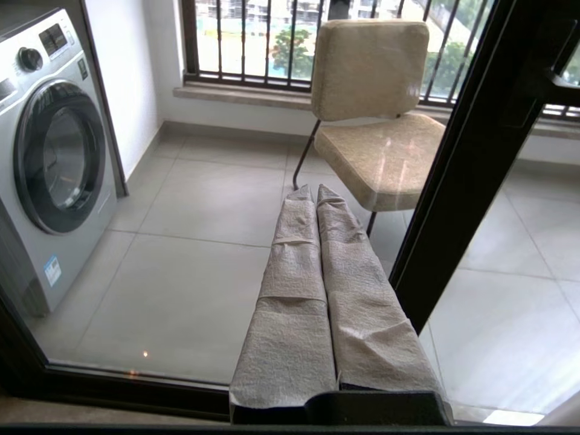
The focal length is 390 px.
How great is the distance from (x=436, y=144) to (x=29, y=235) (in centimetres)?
147.0

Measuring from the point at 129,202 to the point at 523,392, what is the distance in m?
1.676

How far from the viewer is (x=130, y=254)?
1.550 m

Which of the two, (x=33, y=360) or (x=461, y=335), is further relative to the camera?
(x=461, y=335)

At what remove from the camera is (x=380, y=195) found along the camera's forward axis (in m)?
1.326

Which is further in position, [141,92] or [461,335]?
[141,92]

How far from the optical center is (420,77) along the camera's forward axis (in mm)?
1751

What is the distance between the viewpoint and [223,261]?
5.150 ft

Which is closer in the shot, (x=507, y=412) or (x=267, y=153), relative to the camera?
(x=507, y=412)

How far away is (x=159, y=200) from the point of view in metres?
1.795

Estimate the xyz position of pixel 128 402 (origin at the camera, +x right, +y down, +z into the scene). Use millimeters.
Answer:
(-458, 528, 1098)

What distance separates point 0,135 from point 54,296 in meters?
0.573

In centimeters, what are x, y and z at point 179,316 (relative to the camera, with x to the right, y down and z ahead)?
(-38.4, 34.9, 135.9)

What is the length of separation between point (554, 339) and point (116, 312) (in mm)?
1555

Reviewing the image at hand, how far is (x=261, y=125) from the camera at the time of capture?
2.211 metres

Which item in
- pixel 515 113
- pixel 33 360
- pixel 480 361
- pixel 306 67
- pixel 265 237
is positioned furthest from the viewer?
pixel 306 67

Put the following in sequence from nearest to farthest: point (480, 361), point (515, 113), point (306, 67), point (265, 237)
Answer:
1. point (515, 113)
2. point (480, 361)
3. point (265, 237)
4. point (306, 67)

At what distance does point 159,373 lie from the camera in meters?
1.193

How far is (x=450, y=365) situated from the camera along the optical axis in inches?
51.57

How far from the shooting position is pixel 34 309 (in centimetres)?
122.7

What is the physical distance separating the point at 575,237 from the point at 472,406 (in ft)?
3.567

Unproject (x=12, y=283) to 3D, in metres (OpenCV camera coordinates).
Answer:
(-0.797, 0.190, 1.106)

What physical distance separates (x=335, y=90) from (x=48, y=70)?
101.5cm
